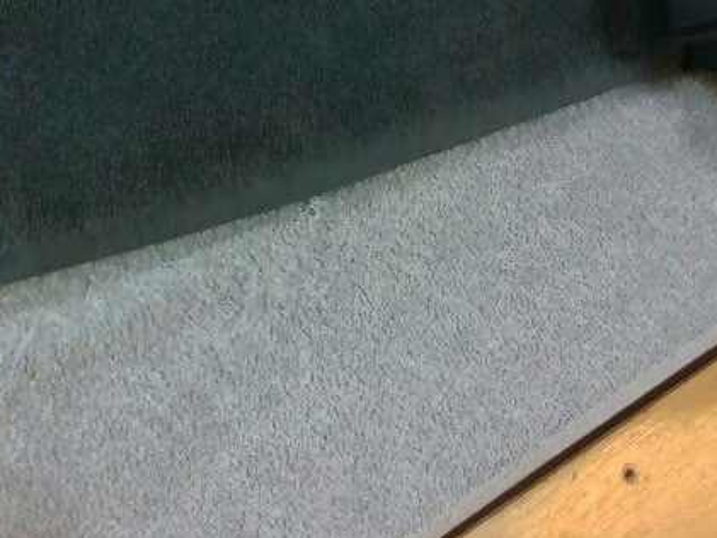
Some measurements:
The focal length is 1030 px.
Depth estimate for pixel column 2, row 46, please. Roughly is fine.
=> 32 centimetres
What's the length of the vector from pixel column 520, row 183 to the wooden table located at column 695, row 491? Roughly is fine.
=> 13 centimetres
How far from the camera would you say the wooden table located at column 695, row 491 is? Roughly is fine.
=> 40 centimetres
whats closer to the camera pixel column 75, row 70 or pixel column 520, row 183
=> pixel column 75, row 70
Which is nearer to the camera, would you say: pixel column 648, row 80 or pixel column 121, row 298?
=> pixel column 121, row 298
Pixel column 171, row 256 — depth? Roughly is fine.
=> 33 centimetres
Compute the depth of pixel column 332, row 290 in camera coordinates. Roughly is fine.
=> 35 centimetres
